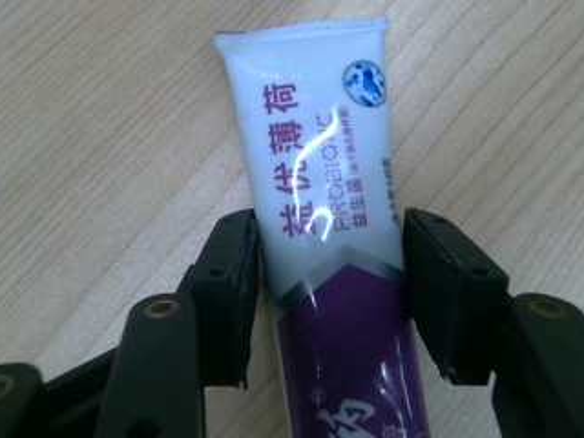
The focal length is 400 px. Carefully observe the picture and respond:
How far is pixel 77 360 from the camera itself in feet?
0.363

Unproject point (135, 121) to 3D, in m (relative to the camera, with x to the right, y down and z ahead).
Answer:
(-0.044, -0.028, 0.112)

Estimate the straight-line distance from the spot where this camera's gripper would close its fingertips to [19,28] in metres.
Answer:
0.108

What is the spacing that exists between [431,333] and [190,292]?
0.155 ft

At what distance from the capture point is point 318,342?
0.078 metres

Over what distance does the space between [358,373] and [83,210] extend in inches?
3.41

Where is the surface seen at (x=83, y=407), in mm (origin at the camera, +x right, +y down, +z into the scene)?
(-32, 29, 61)

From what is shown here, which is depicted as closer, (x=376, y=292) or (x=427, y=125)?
(x=376, y=292)

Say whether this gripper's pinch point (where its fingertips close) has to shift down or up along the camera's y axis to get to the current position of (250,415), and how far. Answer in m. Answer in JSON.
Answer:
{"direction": "down", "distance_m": 0.047}

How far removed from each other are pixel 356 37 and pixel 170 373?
8.7 cm

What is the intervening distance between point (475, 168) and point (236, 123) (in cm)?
6.8

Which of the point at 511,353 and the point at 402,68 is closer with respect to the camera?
the point at 511,353

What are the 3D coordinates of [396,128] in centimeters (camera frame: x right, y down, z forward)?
(2.9, -2.5, 11.1)

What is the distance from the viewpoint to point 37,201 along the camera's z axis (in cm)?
11.2

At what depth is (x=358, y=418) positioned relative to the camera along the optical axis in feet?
0.250

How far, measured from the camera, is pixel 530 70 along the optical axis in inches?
4.36

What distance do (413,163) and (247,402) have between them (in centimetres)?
8.1

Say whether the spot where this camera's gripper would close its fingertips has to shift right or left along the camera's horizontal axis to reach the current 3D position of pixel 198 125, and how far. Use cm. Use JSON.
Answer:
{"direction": "left", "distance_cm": 3.6}

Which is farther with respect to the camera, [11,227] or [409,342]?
[11,227]

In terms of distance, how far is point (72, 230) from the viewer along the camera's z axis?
112mm

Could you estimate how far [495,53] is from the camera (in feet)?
0.364

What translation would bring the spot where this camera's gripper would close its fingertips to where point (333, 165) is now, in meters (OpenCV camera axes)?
(0.001, -0.020, -0.020)

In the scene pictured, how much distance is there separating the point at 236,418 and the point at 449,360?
0.211 ft

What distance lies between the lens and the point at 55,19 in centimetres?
11.3

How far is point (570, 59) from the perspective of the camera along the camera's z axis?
11.1cm
